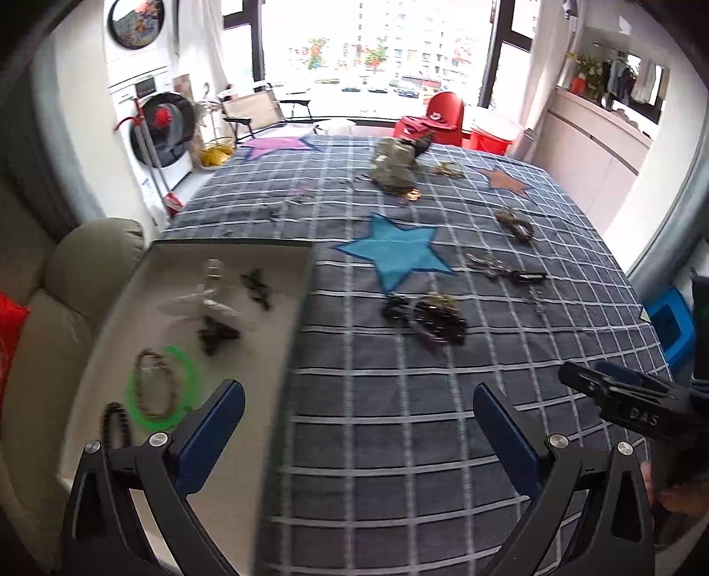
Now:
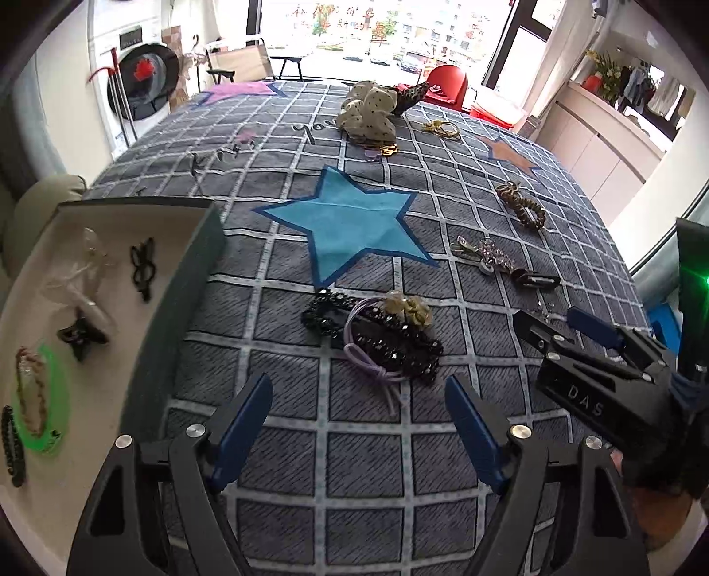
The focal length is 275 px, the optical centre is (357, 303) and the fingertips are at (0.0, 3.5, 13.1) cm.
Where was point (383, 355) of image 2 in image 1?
[433, 328]
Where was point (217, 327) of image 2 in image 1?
[326, 322]
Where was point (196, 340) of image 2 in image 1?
[313, 331]
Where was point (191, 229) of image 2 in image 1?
[302, 262]
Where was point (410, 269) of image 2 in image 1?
[440, 278]
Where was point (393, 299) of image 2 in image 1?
[434, 296]
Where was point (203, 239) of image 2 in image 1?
[309, 268]
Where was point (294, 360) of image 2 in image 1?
[380, 336]
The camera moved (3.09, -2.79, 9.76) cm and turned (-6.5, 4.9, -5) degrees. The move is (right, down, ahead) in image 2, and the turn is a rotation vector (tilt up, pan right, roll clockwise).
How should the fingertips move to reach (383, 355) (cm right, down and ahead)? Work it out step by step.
Match in image 1: (433, 328)
Lens distortion: small
Without the rotation = (433, 328) rotated by (6.5, -4.9, 5) degrees = (407, 302)
Disparity in y = 302 - 355 = -53 px
Pixels from centre = 302 - 303 = -1 px
Depth = (focal length * move down - pixels from centre * move ahead) / disparity = (275 * (-2.79) - (-1) * 9.76) / (-53) = (-767.25 - (-9.76)) / (-53) = -757.49 / (-53) = 14.3 cm
Right of the camera = (x - centre x) * depth / focal length = (383 - 357) * 14.3 / 275 = 1.4 cm
Down from the camera = (y - centre y) * depth / focal length = (355 - 303) * 14.3 / 275 = 2.7 cm
Offset = (right, down, depth) - fingertips = (1.4, 2.7, 14.3) - (0.0, 3.5, 13.1) = (1.4, -0.8, 1.2) cm
Would the fingertips close on that exact spot? maybe
